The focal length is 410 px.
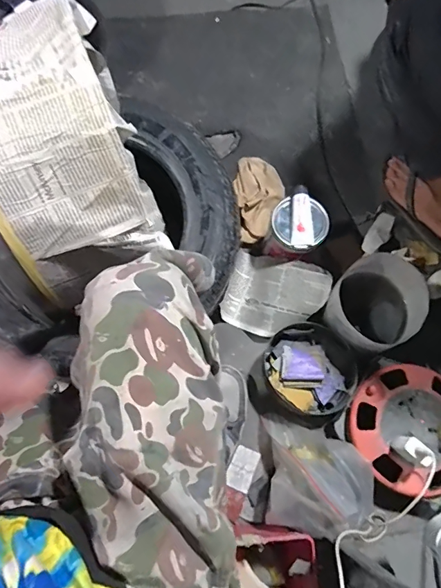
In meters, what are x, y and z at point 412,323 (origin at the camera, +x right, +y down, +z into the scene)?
(0.325, 0.050, 0.698)

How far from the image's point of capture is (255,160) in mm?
929

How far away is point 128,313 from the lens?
347 millimetres

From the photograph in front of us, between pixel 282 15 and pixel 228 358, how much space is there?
0.932m

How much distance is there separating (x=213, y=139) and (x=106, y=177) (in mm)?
587

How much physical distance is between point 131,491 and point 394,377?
0.526 metres

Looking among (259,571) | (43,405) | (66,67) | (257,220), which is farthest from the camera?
(257,220)

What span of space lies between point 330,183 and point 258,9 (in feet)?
1.908

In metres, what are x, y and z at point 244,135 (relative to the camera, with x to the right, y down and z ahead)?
(0.057, -0.373, 0.972)

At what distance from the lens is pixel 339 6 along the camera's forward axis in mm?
1084

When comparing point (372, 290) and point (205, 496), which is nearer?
point (205, 496)

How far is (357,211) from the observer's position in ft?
2.914

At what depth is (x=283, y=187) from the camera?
90.4cm

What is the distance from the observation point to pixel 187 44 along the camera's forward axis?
41.87 inches

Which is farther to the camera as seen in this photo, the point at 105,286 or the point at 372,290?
the point at 372,290

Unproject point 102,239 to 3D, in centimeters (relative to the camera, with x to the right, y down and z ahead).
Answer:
(-13.5, -6.2, 47.3)

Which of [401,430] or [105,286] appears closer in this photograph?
[105,286]

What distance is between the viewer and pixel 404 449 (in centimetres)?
60.6

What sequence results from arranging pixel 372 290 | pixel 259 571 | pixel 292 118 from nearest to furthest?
pixel 259 571 → pixel 372 290 → pixel 292 118

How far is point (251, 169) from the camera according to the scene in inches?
35.75

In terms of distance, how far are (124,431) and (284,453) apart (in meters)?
0.430

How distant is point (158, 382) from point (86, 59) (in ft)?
1.124

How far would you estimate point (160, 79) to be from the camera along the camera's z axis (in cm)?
103.1
